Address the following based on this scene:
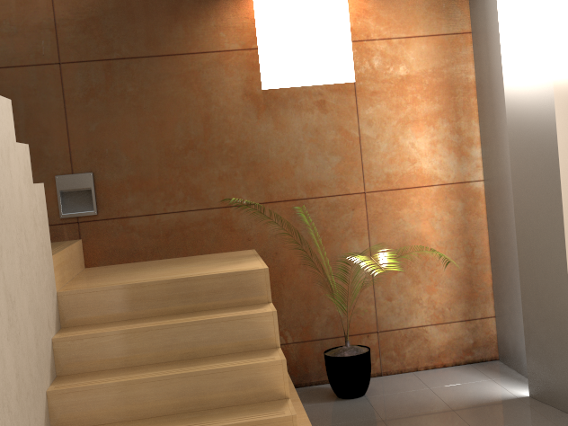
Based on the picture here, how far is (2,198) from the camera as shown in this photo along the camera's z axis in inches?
122

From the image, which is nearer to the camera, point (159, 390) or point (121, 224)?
point (159, 390)

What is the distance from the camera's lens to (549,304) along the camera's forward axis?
13.7 ft

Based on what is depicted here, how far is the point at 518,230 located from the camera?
14.4ft

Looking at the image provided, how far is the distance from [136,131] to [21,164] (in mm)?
1518

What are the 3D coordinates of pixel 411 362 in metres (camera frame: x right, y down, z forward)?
(0.84, 0.99, 5.23)

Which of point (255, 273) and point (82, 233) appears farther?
point (82, 233)

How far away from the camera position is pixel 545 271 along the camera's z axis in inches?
165

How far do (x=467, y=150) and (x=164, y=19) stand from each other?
6.93ft

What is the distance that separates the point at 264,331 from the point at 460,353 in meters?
1.93

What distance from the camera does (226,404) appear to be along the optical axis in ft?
11.8

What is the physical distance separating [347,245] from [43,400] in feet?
7.55

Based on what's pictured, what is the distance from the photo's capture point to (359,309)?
5173mm

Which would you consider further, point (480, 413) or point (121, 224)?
point (121, 224)

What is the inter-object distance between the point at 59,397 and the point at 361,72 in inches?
108

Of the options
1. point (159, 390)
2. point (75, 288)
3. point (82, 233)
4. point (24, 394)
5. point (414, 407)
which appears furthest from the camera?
point (82, 233)

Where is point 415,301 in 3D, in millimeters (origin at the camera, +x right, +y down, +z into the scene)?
(867, 583, 5212)

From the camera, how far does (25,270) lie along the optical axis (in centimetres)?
336

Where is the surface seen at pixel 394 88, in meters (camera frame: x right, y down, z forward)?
(0.71, -0.81, 5.13)

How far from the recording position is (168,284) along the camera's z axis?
13.2 feet

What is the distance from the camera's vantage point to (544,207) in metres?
4.12

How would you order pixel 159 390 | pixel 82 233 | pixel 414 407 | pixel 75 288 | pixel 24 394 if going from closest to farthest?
pixel 24 394 → pixel 159 390 → pixel 75 288 → pixel 414 407 → pixel 82 233

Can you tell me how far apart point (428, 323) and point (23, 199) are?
2823mm
